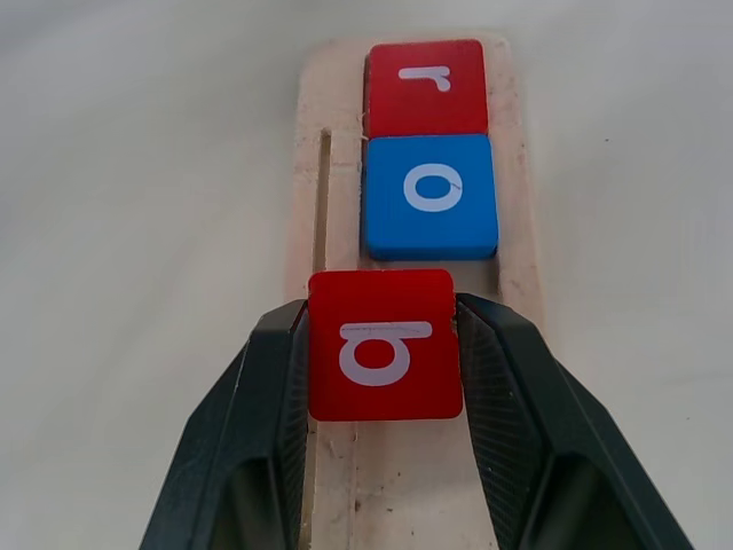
please estimate depth for the spot at <514, 485>
Answer:
6.6 centimetres.
Can you tell how far the spot at <354, 102> is from the camera?
Answer:
12.6 centimetres.
For this image, determine the depth of the spot at <533, 422>.
Answer:
6.0 centimetres.
How much is the distance from the spot at <396, 264> to the spot at <388, 307>?
Answer:
1.9 centimetres.
